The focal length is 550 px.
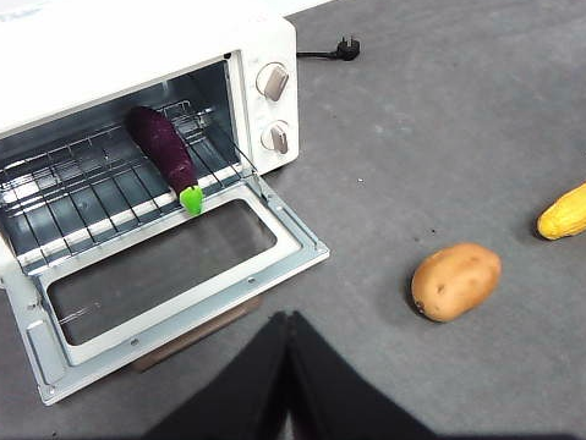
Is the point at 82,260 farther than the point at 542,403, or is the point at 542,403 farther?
the point at 82,260

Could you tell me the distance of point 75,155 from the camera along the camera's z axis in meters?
0.666

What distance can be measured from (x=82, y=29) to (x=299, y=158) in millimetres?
297

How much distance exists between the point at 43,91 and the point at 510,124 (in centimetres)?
58.0

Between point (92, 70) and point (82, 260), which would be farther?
point (82, 260)

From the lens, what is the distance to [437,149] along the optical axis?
72.6 cm

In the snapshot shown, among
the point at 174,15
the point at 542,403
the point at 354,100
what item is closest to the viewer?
the point at 542,403

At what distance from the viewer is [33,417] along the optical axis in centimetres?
49.9

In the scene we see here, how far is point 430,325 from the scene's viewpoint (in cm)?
55.0

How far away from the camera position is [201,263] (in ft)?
2.008

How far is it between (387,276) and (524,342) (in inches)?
5.69

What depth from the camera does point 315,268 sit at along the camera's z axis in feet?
1.976

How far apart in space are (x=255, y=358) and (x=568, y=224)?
1.886 ft

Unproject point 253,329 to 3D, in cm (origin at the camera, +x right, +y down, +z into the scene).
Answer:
(-3.9, 11.0, 55.5)

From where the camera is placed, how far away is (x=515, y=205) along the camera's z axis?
0.654m

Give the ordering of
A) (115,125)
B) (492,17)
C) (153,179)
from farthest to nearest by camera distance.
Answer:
(492,17) → (115,125) → (153,179)

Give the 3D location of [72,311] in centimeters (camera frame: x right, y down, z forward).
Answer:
(-22.7, 9.4, 57.3)

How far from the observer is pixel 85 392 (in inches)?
20.23

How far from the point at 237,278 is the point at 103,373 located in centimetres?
14.7

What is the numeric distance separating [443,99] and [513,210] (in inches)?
8.80

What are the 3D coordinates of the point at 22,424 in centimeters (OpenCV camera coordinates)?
(-24.0, 18.2, 49.5)

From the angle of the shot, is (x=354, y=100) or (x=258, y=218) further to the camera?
(x=354, y=100)

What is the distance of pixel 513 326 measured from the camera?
1.792 feet
